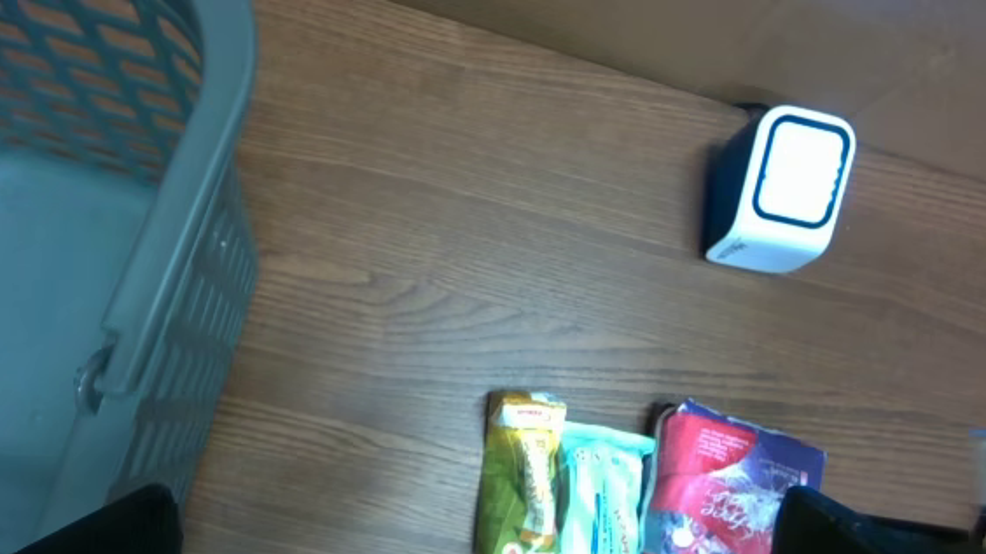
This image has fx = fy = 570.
In this image, how far are the gripper's fingertips from the grey plastic shopping basket at [83, 247], in inches?
Answer: 17.6 in, roughly.
